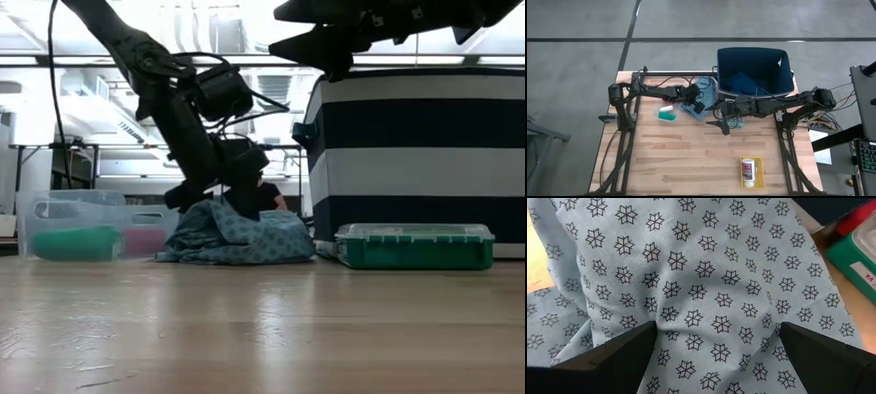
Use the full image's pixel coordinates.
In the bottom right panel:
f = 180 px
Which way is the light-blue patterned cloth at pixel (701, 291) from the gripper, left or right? Left!
